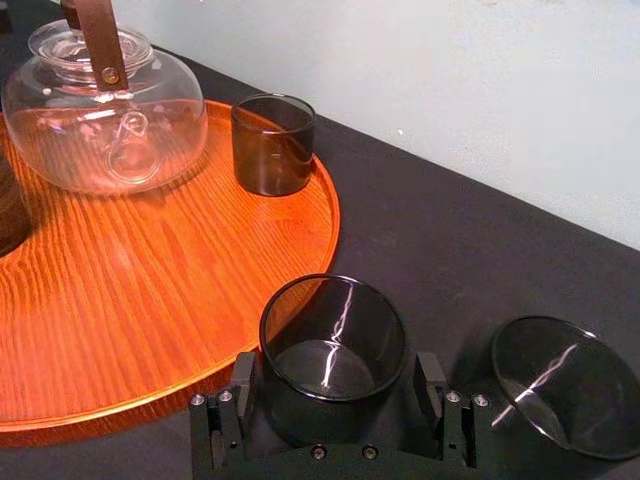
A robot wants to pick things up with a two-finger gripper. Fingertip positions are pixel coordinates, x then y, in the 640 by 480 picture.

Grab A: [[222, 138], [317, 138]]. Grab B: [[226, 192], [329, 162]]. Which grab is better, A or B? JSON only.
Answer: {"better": "A", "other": "slips"}

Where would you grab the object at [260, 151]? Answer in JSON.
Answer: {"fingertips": [[218, 142], [324, 148]]}

